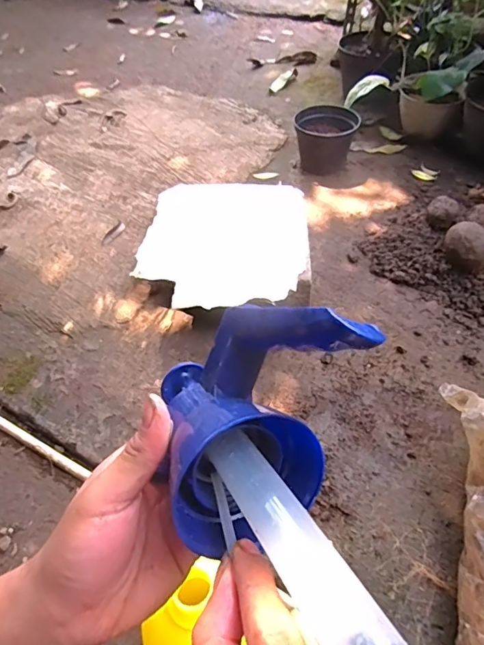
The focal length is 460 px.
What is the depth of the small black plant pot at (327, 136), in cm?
129.6
